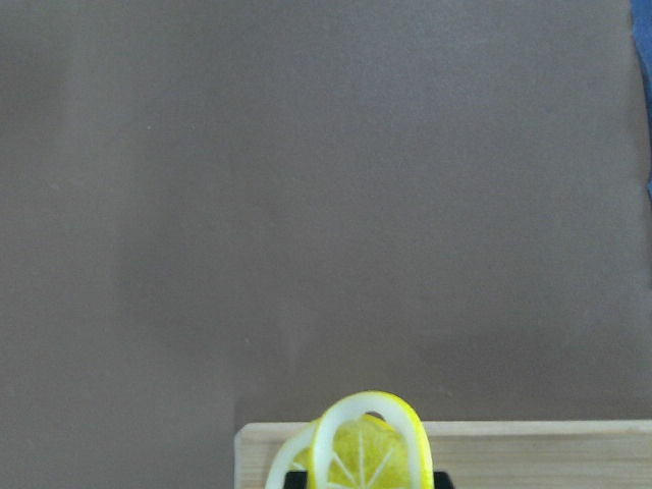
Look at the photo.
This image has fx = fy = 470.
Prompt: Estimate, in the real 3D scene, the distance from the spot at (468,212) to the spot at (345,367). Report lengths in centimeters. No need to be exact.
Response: 8

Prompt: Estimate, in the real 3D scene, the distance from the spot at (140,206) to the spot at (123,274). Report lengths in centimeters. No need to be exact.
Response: 3

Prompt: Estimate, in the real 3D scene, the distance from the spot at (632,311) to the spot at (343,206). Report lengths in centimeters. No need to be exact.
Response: 13

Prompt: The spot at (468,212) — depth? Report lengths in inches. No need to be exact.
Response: 8

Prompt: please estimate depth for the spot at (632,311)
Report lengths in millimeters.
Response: 193

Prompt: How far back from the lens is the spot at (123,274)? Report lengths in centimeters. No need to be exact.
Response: 21

